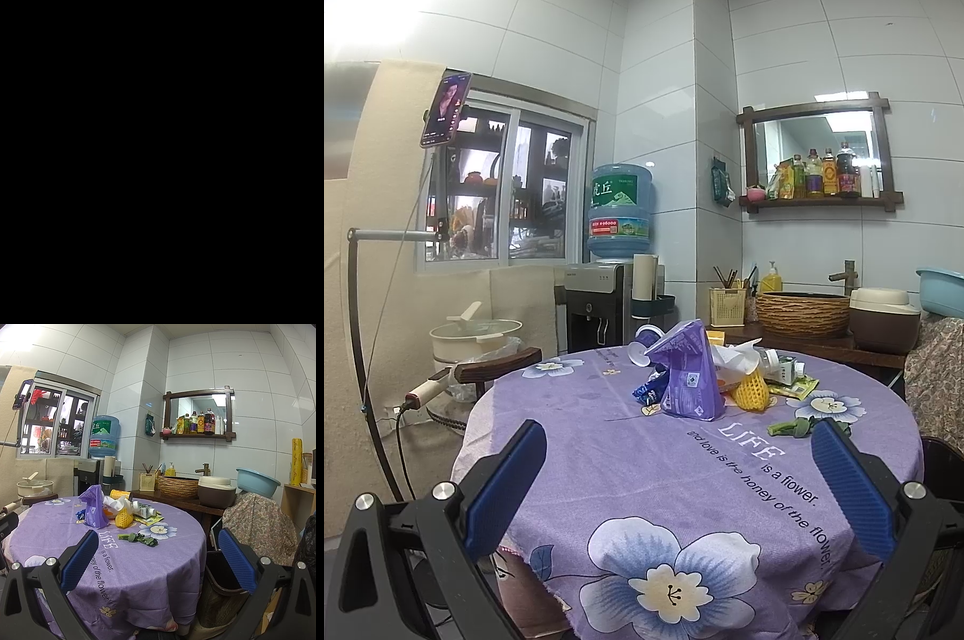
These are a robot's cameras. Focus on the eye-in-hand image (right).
* **deeper object, the tablecloth at [657, 479] vs the surface at [578, 182]:** The surface at [578, 182].
* **viewer distance to the surface at [542, 471]:** 32.2 centimetres.
* **estimated depth of the bag at [687, 381]:** 47.1 centimetres.
* **farther-by the surface at [551, 77] vs the surface at [491, 91]:** 17.5 centimetres.
